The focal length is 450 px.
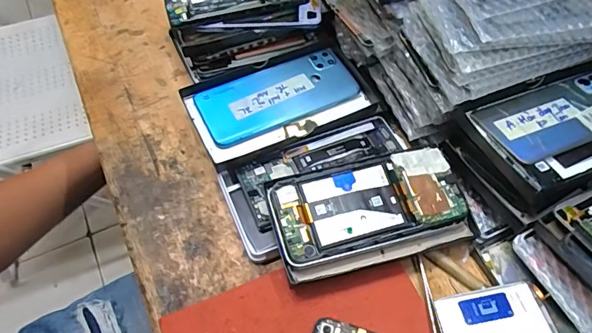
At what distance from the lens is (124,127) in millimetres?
466

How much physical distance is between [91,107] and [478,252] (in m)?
0.408

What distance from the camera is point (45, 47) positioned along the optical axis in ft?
2.918

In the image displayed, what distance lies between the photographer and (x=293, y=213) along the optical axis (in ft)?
1.252

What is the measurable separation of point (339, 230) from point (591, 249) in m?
0.183

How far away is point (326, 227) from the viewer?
376 mm

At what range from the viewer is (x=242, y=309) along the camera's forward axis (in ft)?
1.201

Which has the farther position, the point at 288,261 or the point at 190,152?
the point at 190,152

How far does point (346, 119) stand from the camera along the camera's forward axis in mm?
452

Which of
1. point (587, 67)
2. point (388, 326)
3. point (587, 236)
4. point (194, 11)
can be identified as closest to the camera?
point (587, 236)

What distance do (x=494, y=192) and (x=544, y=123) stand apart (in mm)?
73

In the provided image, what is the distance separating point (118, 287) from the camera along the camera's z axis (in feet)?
1.467

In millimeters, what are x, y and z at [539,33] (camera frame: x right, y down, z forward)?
(190, -104, 350)

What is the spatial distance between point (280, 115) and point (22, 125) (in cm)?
59.7

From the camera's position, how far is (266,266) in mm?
391

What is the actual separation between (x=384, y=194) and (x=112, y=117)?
286 mm

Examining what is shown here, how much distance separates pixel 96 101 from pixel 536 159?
425 millimetres

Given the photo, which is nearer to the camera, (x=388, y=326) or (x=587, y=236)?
(x=587, y=236)

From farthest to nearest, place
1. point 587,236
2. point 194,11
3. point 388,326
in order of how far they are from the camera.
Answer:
point 194,11, point 388,326, point 587,236

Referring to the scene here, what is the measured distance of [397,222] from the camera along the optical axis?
0.382m

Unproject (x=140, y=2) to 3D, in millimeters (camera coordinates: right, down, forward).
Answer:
(-194, -204, 568)

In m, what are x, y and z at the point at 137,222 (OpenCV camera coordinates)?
(-0.143, 0.051, 0.409)

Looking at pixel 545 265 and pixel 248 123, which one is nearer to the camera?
pixel 545 265
